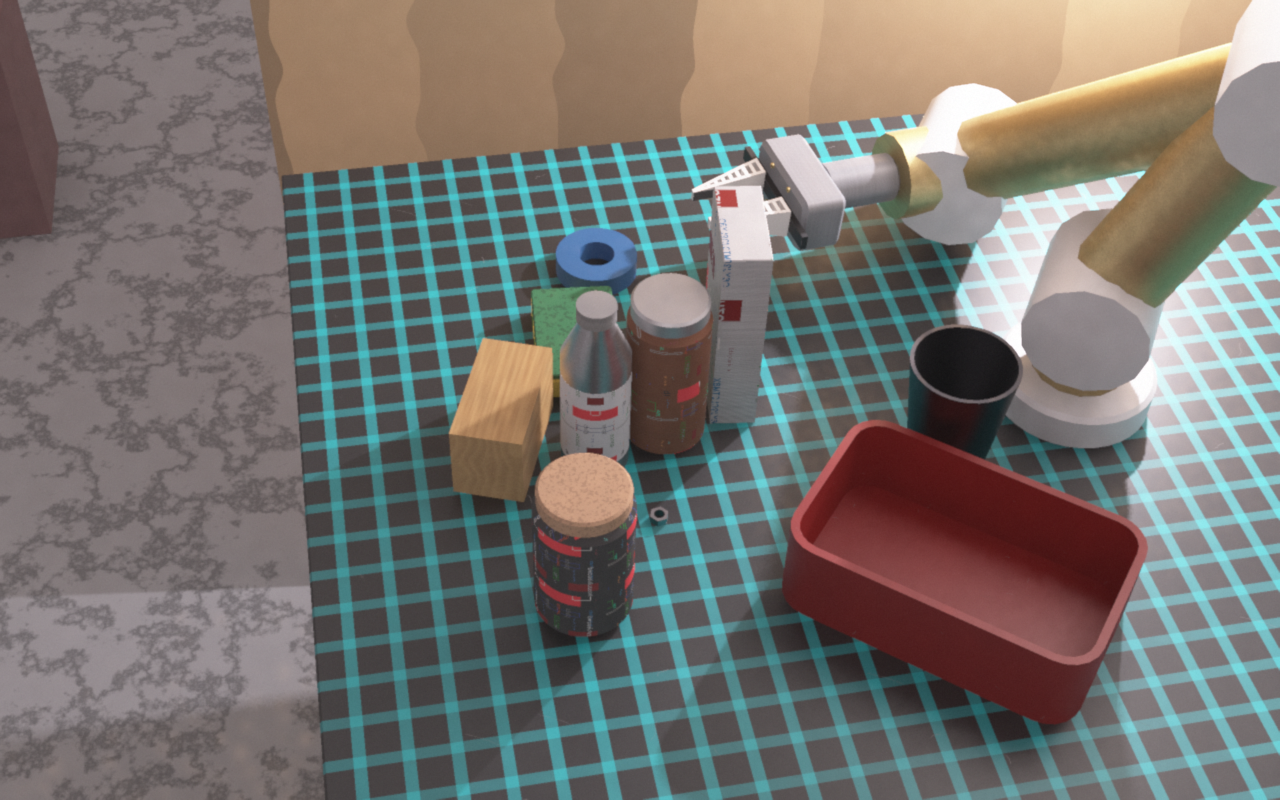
depth reading for the block @ [502, 420] ... 1.22 meters
closest between point [150, 136] and the nut @ [659, 520] ... the nut @ [659, 520]
point-to-point distance the jar @ [669, 362]–the bin @ [965, 563] ... 0.27 meters
spatial distance the block @ [502, 420] to the nut @ [659, 520] ... 0.14 meters
depth at the jar @ [669, 362] ... 1.21 meters
depth reading for point [1093, 671] ... 1.09 meters
